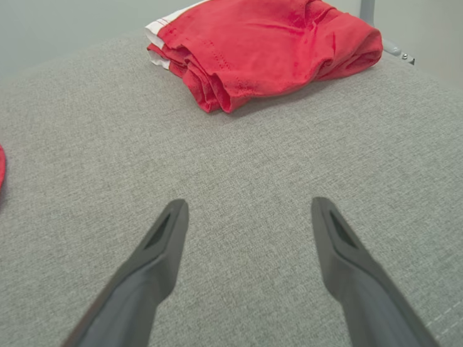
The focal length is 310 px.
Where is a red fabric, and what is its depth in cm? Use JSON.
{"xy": [253, 43], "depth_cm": 24.1}
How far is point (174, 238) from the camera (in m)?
0.089
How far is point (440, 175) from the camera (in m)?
0.189
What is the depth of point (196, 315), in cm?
15.1
